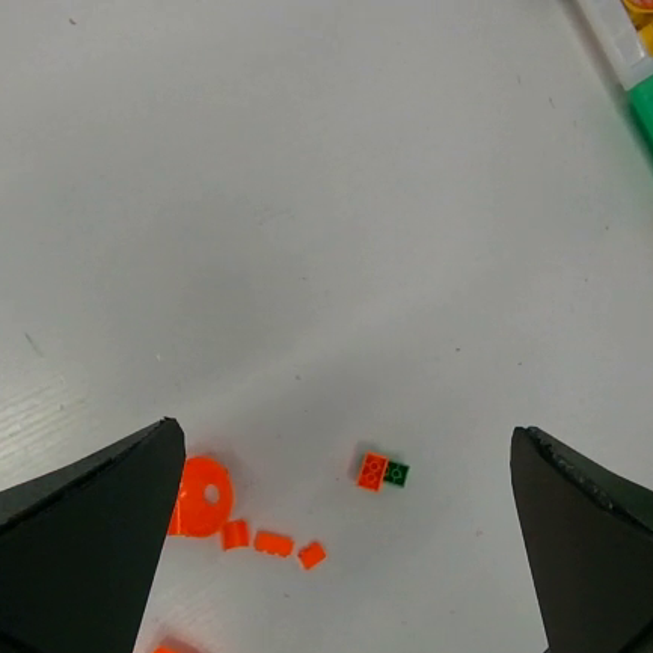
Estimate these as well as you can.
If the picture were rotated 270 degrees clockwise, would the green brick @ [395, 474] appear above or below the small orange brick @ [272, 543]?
above
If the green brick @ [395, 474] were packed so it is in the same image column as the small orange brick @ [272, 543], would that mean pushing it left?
yes
